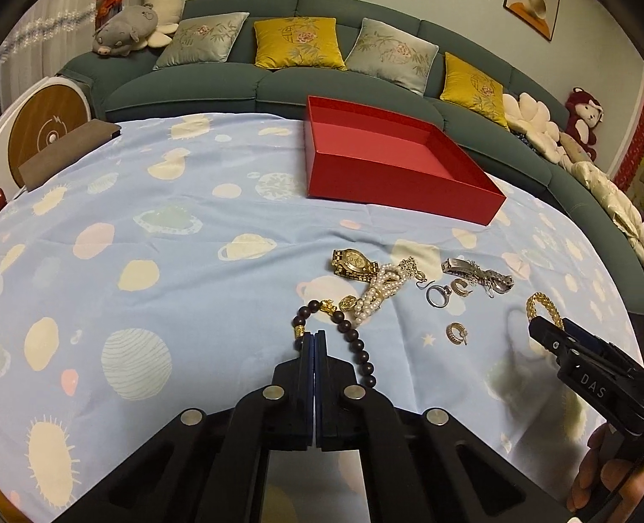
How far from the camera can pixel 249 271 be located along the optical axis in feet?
0.599

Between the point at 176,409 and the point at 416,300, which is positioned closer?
the point at 176,409

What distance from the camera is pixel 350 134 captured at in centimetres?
39.4

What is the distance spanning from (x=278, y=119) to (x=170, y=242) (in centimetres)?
31.9

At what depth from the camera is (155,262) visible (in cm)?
17.0

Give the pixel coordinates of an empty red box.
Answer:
(383,160)

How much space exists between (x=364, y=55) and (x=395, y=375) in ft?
4.481

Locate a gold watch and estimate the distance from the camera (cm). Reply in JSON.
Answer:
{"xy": [354, 262], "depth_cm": 19.4}

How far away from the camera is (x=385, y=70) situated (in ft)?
3.238

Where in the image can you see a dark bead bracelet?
[349,330]

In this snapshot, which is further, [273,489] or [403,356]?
[403,356]

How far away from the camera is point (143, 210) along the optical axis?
20.6 centimetres

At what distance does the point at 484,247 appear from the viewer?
0.259 m

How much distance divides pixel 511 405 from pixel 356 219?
0.212 m

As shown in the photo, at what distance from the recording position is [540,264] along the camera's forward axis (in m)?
0.271

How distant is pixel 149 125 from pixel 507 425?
586 millimetres

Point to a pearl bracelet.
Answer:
[379, 294]

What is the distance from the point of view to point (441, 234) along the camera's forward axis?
10.07 inches

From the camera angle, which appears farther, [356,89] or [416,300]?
[356,89]

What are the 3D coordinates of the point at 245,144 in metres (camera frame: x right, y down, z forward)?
(-0.101, -0.157, 0.316)

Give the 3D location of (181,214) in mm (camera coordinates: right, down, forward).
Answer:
(-126, -44, 211)
